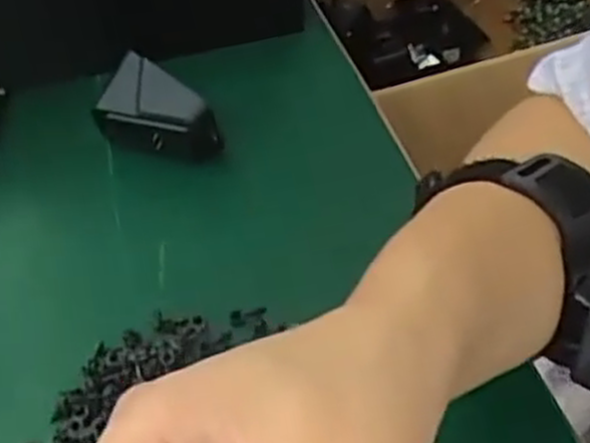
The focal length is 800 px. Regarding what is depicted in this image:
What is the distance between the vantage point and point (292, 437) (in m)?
0.178

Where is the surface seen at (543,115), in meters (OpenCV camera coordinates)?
(0.104, -0.045, 0.346)

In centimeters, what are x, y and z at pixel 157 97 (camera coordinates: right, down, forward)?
(-7.1, -6.3, 40.3)

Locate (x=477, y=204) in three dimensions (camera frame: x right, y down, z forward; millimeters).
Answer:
(63, -6, 286)

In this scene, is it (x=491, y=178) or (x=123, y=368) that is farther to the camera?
(x=123, y=368)

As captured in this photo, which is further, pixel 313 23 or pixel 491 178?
pixel 313 23

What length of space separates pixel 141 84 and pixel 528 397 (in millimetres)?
235

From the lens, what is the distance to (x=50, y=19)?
45.7 cm

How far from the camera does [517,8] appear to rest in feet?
3.395

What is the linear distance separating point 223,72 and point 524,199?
0.261m

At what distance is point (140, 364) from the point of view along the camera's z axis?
327 millimetres

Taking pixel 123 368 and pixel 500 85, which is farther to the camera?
pixel 500 85

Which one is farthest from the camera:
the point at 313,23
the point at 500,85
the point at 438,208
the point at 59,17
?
the point at 500,85

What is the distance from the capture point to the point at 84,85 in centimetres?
47.8

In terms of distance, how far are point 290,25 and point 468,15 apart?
0.565 metres

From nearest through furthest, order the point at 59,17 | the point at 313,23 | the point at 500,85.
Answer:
the point at 59,17
the point at 313,23
the point at 500,85

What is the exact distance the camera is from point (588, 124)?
12.52 inches

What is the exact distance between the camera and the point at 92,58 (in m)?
0.490

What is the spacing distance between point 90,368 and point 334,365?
0.173 meters

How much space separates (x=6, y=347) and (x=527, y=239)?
10.67 inches

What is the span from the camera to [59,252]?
43.1cm

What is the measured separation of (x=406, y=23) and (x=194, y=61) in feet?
1.802

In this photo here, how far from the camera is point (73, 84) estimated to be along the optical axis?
0.476 m
